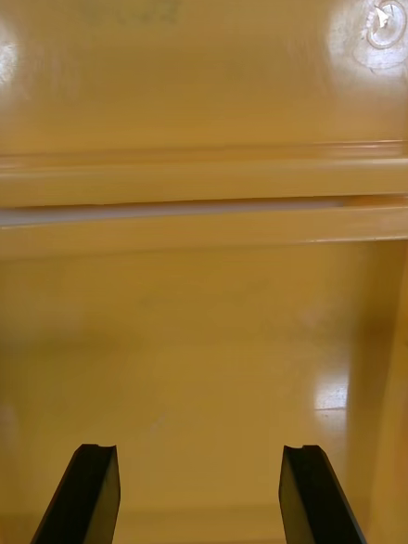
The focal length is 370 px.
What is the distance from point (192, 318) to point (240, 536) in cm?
20.5

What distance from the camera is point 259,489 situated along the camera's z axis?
0.932ft

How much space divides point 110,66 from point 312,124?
0.362 feet

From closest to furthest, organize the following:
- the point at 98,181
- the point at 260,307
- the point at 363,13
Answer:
the point at 98,181 < the point at 363,13 < the point at 260,307

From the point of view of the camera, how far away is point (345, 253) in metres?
0.224

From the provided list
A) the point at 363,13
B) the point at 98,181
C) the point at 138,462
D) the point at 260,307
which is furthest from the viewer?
the point at 138,462

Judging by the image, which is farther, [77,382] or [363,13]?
[77,382]

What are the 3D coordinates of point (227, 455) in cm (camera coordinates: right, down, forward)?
(1.8, 13.8, 27.2)

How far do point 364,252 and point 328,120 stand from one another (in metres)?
0.080

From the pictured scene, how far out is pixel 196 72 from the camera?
19.0 cm

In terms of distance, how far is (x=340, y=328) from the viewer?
24.0 cm

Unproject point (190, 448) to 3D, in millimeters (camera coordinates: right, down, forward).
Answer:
(-10, 132, 269)

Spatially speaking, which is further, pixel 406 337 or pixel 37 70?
pixel 406 337

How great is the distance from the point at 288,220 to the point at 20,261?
161 millimetres

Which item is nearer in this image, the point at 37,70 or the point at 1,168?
the point at 1,168

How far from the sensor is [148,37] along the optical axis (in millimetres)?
184

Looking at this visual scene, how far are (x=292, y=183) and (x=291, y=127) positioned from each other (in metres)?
0.068

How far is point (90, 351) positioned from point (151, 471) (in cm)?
11.1

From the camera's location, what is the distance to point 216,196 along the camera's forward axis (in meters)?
0.148

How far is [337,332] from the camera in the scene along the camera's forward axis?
0.791ft

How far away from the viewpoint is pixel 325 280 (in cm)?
22.9

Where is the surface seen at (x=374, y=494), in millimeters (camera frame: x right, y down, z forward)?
(137, 179, 289)

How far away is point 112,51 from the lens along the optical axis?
18.5 centimetres
